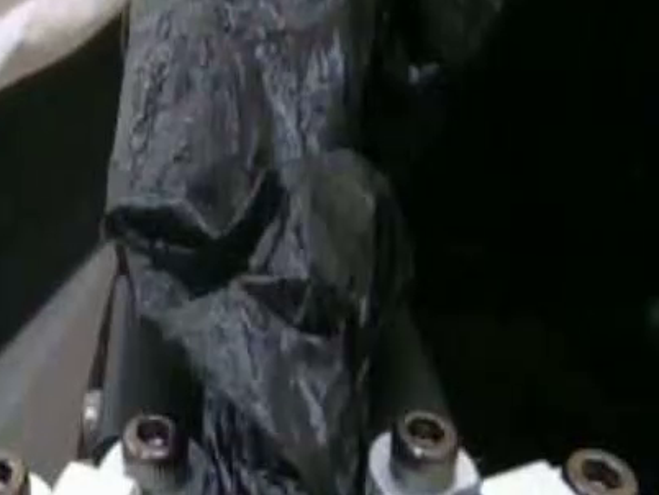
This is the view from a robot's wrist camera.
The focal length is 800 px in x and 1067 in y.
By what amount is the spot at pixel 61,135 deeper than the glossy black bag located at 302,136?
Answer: 39.5 centimeters
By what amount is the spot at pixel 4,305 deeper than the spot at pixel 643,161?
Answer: 25.1 centimeters
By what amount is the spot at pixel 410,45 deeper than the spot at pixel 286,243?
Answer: 2.9 centimeters
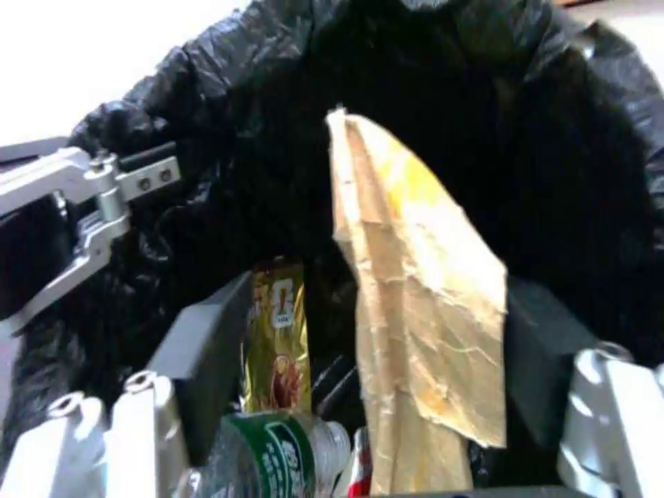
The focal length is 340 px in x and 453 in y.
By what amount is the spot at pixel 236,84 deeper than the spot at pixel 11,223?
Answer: 5.3 centimeters
